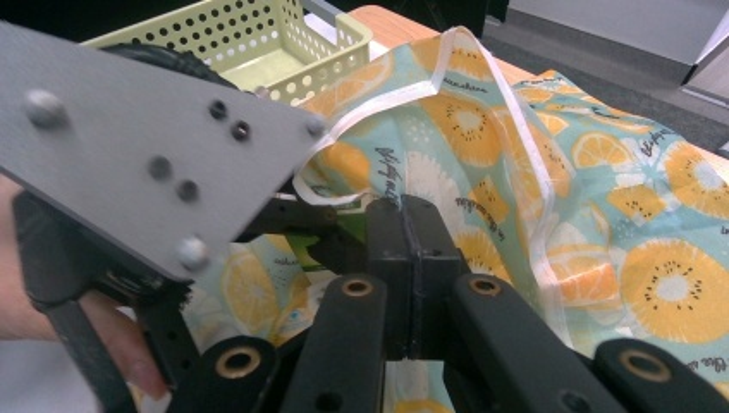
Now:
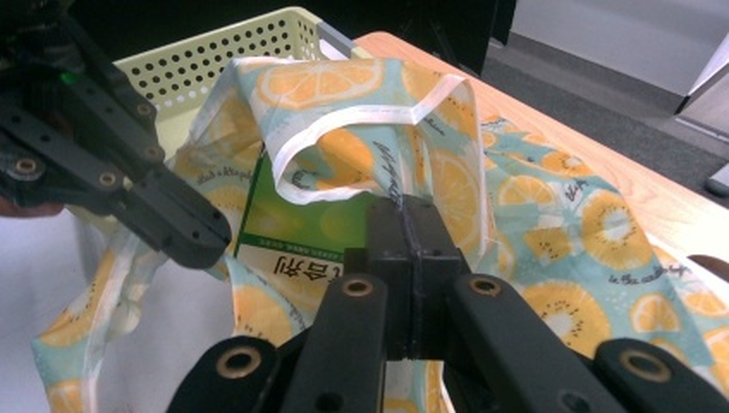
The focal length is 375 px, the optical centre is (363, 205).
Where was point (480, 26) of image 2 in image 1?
[474, 1]
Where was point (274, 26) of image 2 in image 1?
[255, 0]
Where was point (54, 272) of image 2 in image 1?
hidden
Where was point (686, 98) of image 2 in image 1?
[694, 68]
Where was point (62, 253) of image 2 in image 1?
hidden
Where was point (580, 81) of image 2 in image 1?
[582, 56]
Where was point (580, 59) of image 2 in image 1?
[581, 32]
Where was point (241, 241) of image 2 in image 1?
hidden
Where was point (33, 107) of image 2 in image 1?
out of view
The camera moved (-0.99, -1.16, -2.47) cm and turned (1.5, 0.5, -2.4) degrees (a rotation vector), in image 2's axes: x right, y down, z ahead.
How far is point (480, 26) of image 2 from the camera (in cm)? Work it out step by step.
In image 1: (474, 1)
Lens distortion: small
With the camera's turn undone = (474, 1) rotated by (-1.5, -0.5, 2.4) degrees = (477, 19)
Shift in y = 19 − 26 = -7 px, too small to triangulate
Estimated depth ≈ 129.6 cm
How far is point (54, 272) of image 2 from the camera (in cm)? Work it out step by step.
In image 1: hidden, so can't triangulate
Estimated depth ≈ 32.8 cm
